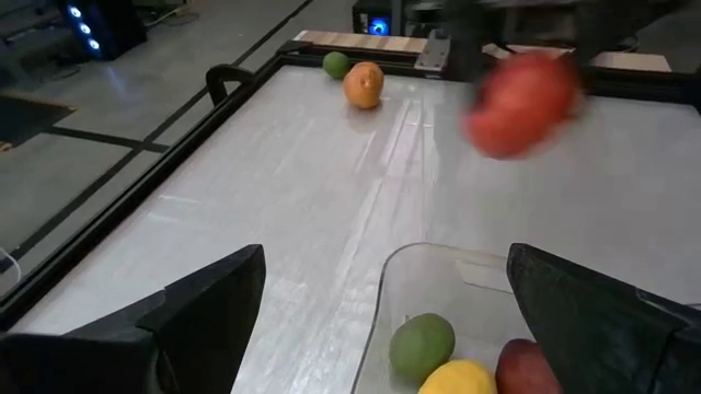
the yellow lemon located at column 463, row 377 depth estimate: 24.7 centimeters
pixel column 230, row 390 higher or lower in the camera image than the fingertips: Lower
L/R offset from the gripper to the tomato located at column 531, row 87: Right by 10.1 centimeters
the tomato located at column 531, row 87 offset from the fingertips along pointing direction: 13.7 centimeters
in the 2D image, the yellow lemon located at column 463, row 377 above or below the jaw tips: Below
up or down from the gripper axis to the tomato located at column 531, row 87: Up
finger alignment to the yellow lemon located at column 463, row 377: Right by 6.6 centimeters, down by 14.5 centimeters
